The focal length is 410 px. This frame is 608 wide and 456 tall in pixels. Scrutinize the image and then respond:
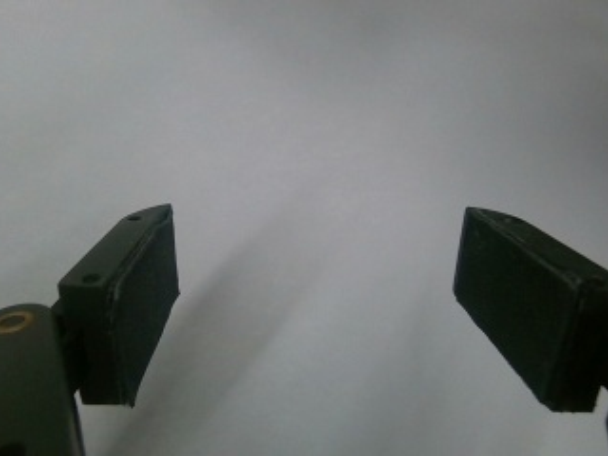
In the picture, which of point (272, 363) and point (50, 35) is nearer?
point (272, 363)

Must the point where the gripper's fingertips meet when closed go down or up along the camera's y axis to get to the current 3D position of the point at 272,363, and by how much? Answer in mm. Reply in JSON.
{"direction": "down", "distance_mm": 38}

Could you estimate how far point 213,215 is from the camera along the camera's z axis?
0.152 meters

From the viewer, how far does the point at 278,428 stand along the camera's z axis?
0.129 metres

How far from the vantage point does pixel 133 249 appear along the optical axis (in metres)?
0.077

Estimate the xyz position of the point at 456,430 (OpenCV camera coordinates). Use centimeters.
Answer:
(5.3, 7.1, 14.8)

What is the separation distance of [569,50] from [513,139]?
0.102 metres

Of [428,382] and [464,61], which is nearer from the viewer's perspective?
[428,382]

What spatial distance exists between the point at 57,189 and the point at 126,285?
0.296ft

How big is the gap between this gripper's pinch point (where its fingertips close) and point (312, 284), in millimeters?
41

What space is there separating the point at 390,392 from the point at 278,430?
0.042 m

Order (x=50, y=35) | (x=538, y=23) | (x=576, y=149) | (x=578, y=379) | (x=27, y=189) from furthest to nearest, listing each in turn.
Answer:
1. (x=538, y=23)
2. (x=576, y=149)
3. (x=50, y=35)
4. (x=27, y=189)
5. (x=578, y=379)

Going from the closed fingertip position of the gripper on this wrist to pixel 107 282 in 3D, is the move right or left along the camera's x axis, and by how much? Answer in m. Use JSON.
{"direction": "left", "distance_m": 0.034}

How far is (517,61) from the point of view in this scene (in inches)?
9.92

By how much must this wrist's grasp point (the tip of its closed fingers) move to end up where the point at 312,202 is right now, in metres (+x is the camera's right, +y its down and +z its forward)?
(0.001, -0.018, 0.054)

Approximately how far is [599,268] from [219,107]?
14.4 cm

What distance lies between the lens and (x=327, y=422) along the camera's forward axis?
0.442 feet

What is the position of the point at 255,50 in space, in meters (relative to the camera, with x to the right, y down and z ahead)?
(-0.023, -0.084, 0.193)

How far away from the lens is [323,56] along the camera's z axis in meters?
0.205

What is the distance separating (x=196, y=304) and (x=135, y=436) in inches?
1.66

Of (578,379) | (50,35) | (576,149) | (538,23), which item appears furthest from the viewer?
(538,23)

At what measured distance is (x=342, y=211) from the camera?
0.170 metres

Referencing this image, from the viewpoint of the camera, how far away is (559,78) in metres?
0.256

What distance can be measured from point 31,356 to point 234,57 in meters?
0.163

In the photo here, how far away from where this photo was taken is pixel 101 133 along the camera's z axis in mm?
151

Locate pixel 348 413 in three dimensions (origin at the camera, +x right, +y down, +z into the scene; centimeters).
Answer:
(1.5, 6.2, 13.8)

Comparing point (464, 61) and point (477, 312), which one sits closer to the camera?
point (477, 312)
